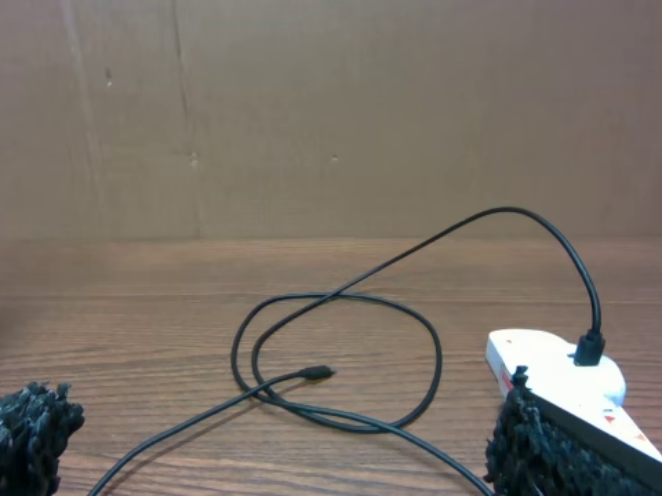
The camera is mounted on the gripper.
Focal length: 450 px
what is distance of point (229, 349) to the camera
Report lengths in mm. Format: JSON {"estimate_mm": 409}
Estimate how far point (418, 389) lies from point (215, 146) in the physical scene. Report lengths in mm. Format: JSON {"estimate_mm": 404}
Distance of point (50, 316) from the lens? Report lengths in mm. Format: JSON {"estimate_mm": 454}
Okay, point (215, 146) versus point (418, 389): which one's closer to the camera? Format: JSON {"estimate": "point (418, 389)"}
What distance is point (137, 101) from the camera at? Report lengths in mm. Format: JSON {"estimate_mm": 567}
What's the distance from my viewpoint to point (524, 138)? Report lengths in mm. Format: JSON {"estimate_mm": 592}
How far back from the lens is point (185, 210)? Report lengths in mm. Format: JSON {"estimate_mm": 627}
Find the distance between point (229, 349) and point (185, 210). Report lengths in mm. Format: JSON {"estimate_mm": 288}
